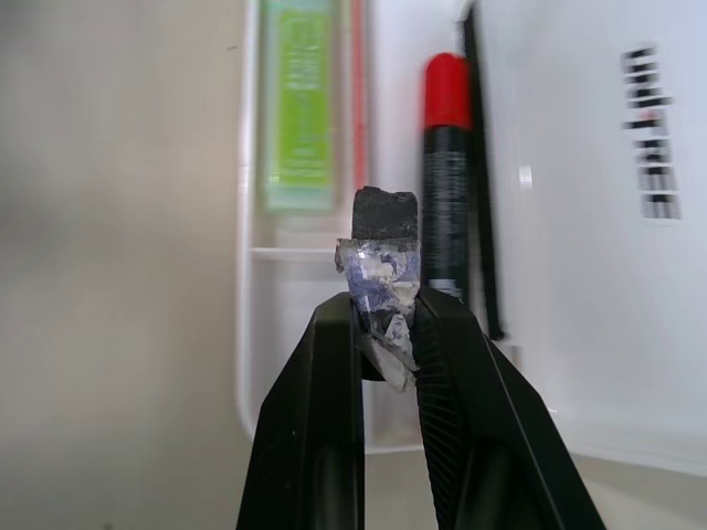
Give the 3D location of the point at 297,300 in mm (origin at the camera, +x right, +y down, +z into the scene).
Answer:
(-18, 13, 158)

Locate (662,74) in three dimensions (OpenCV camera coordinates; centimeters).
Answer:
(9.5, -5.7, 13.0)

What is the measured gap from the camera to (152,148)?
0.161m

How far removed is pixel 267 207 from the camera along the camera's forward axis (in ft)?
0.535

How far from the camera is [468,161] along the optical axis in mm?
159

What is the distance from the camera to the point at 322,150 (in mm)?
163

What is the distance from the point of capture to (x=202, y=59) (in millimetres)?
170

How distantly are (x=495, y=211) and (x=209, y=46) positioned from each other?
0.422 feet

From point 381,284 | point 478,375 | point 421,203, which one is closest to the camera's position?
point 478,375

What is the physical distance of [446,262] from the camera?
14.9cm

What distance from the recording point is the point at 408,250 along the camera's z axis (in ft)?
0.301

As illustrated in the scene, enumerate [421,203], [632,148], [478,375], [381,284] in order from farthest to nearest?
[421,203]
[632,148]
[381,284]
[478,375]

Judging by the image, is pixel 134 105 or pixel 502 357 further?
pixel 134 105

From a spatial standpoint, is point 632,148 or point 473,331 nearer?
point 473,331

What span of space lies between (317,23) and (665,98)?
11.9 centimetres

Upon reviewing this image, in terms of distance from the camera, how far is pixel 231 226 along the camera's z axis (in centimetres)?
15.9

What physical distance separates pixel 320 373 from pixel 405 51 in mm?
162

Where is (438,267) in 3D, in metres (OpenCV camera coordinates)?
(0.031, 0.001, 0.150)

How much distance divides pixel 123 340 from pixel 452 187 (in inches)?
4.89

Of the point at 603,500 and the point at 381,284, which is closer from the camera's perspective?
the point at 381,284

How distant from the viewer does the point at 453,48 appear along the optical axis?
0.190 metres

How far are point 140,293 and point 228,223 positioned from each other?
0.038m
